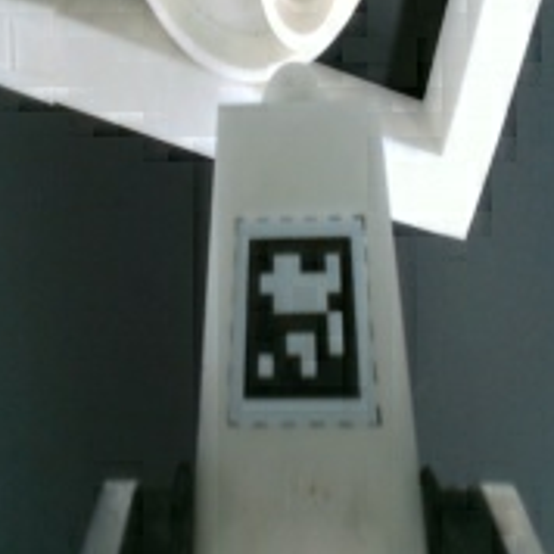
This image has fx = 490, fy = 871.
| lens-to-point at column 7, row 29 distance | 17.8cm |
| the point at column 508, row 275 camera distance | 25.3cm |
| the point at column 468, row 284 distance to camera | 25.5cm |
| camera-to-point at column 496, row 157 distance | 23.2cm |
